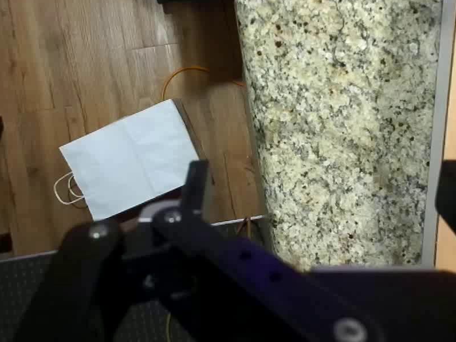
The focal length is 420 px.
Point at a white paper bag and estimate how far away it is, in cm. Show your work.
Location: (132, 158)
Edge pixels: (77, 185), (192, 137)
Size in pixels = sqrt((192 - 77)**2 + (185 - 137)**2) = 125 px
Physical size ~ 35.6 cm
Depth = focal length * physical size / size in pixels = 420 * 35.6 / 125 = 119.6 cm
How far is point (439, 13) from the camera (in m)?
0.444
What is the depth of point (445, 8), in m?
0.437
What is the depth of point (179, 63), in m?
1.309
